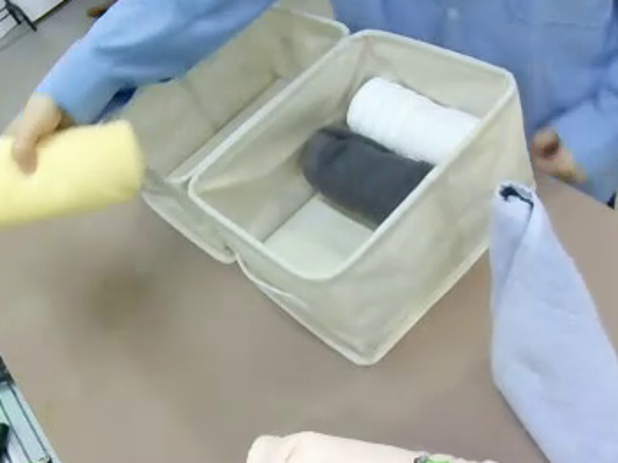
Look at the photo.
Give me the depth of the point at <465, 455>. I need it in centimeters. 52 centimeters
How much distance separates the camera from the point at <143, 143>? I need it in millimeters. 834 millimeters
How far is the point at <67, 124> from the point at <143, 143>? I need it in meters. 0.22 meters
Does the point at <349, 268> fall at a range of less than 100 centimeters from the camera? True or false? True
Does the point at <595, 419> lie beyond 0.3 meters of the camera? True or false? True
